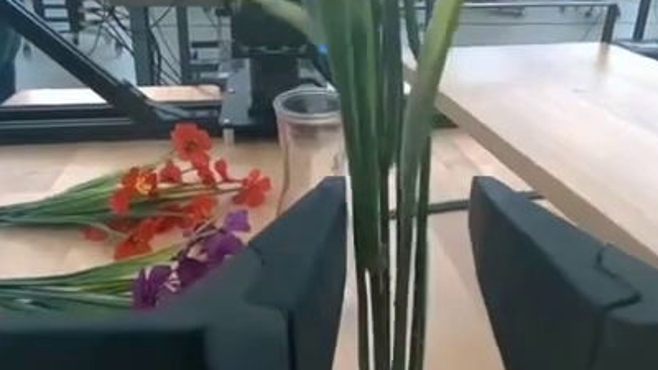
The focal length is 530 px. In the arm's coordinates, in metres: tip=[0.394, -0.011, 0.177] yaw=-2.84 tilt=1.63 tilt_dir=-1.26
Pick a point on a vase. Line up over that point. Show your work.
Vase: pixel (306, 106)
Where the gripper would land: (406, 364)
Gap right in the picture: about -0.046 m
Gap up in the picture: about 0.212 m
Picture right, in the arm's axes = (cos(yaw), sin(yaw)) = (cos(-2.84), sin(-2.84)) = (-0.955, -0.297)
Picture up, in the arm's axes = (-sin(yaw), cos(yaw)) = (0.297, -0.955)
Move = gap right * picture right + gap up * picture up = -0.046 * (-0.955, -0.297) + 0.212 * (0.297, -0.955) = (0.107, -0.189) m
New position = tip + move = (0.394, -0.011) + (0.107, -0.189) = (0.501, -0.200) m
Distance to move = sqrt(0.107^2 + (-0.189)^2) = 0.217 m
Lined up before moving (within 0.02 m)? 0.217 >= 0.02, so no
